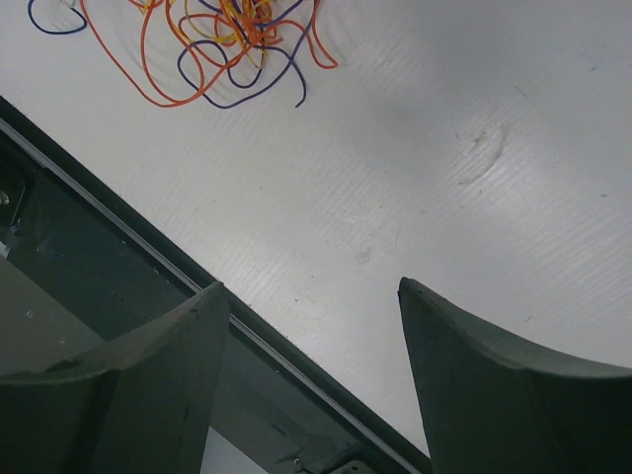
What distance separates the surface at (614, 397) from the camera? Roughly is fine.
Estimated at 0.05 m.
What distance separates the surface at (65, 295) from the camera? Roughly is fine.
Estimated at 0.41 m.
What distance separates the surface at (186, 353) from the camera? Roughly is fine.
Estimated at 0.10 m.
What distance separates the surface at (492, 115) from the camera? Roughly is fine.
Estimated at 0.24 m.
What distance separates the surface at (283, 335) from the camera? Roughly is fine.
Estimated at 0.36 m.
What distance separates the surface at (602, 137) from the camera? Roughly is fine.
Estimated at 0.23 m.
